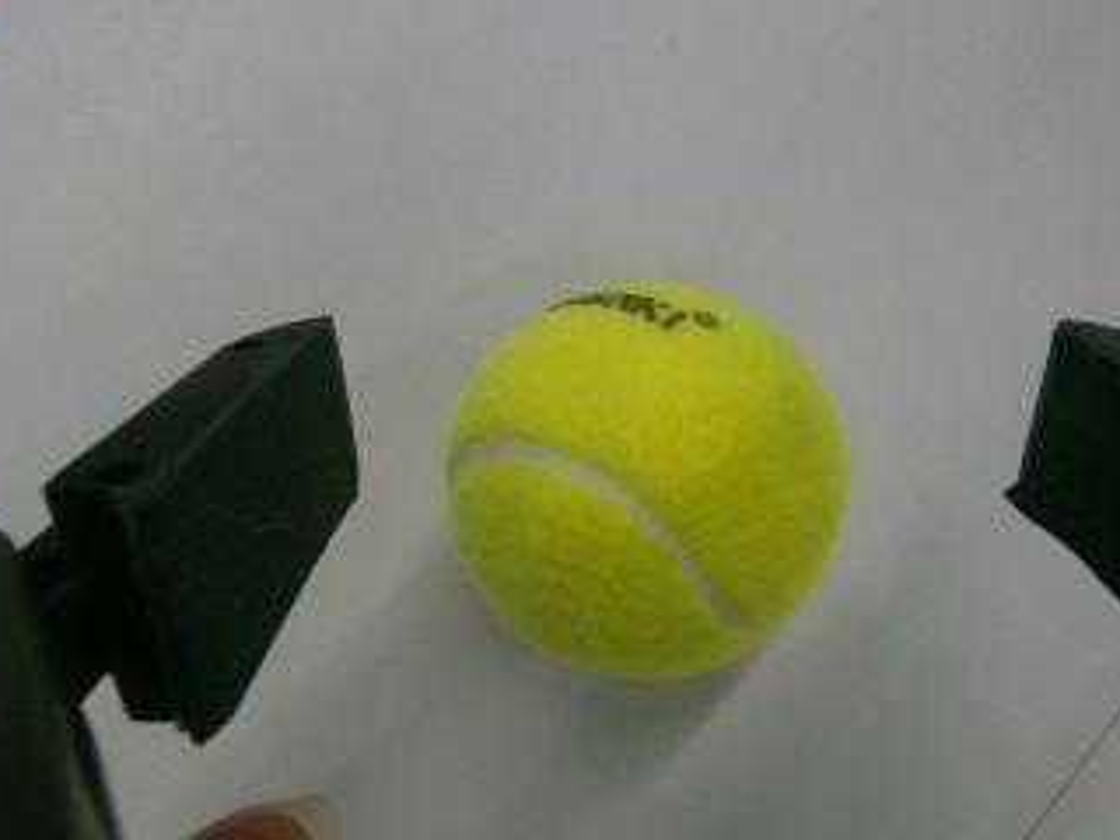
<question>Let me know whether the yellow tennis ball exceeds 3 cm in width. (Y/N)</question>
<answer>Y</answer>
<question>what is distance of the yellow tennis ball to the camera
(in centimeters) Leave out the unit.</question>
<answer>9.9</answer>
